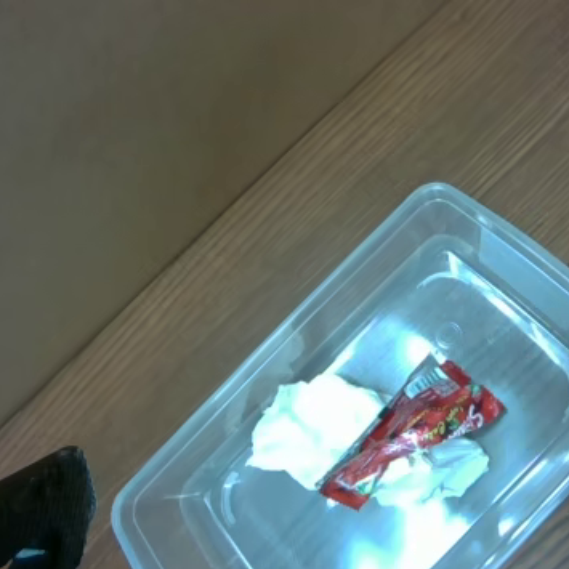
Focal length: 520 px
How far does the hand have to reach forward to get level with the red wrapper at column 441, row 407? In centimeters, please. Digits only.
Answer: 22
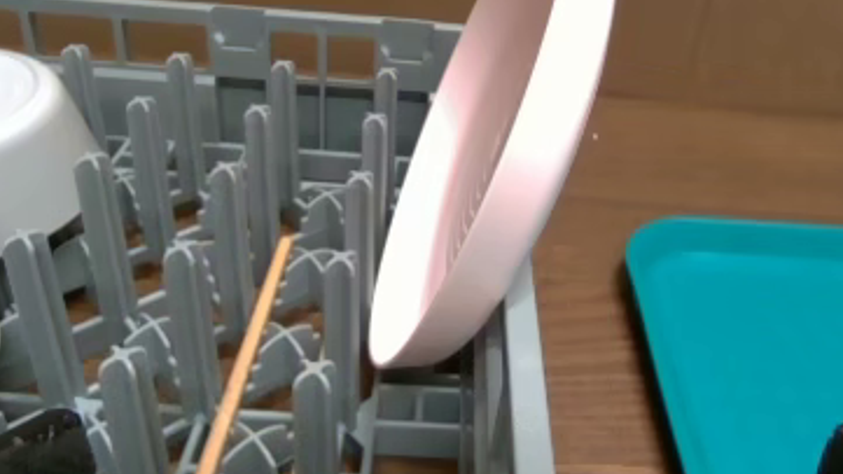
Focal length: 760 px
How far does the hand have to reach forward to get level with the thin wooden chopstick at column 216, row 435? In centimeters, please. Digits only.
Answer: 12
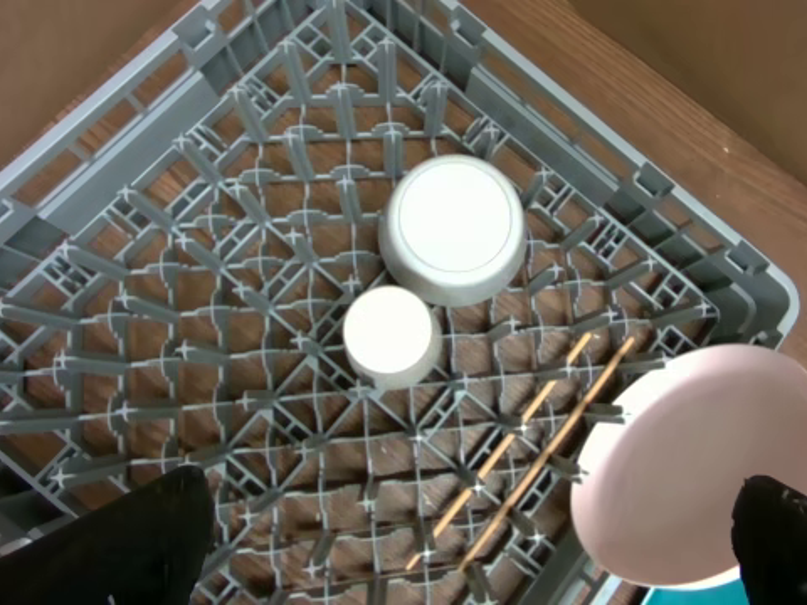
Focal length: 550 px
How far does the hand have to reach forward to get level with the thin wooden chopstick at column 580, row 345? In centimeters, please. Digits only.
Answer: 34
